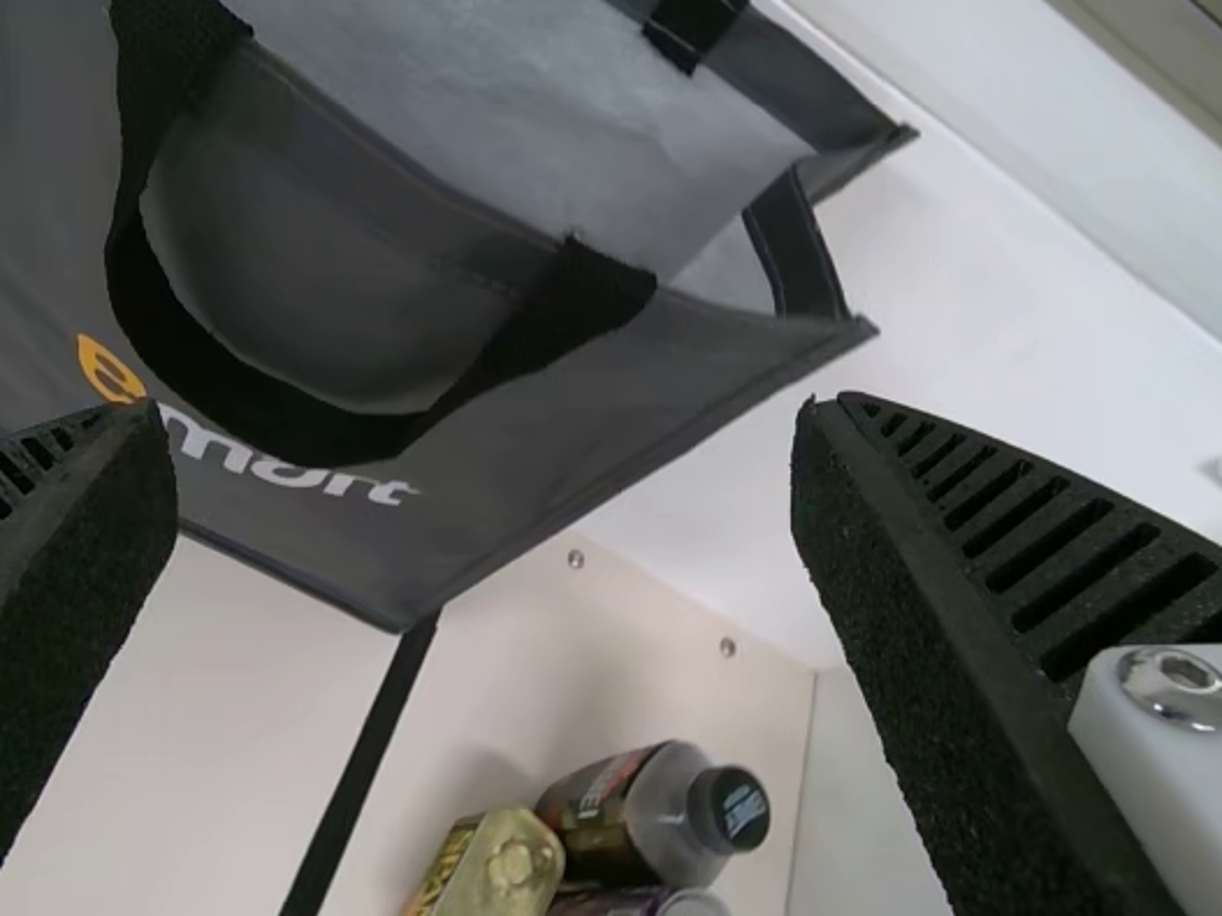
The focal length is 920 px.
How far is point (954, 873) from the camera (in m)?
0.072
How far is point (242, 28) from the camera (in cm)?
20.1
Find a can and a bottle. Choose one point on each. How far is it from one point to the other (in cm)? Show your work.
Can: pixel (497, 863), depth ~ 49.2 cm
Bottle: pixel (652, 815), depth ~ 45.9 cm
Difference across the image ~ 9.1 cm
Depth difference = 49.2 - 45.9 = 3.3 cm
Straight-line distance = sqrt(difference across the image**2 + depth difference**2) = sqrt(9.1**2 + 3.3**2) = 9.7 cm
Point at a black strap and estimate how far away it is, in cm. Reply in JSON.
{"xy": [703, 3], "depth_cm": 32.0}
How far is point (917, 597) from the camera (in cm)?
8.0
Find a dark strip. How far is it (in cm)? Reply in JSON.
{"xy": [328, 845], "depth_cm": 49.6}
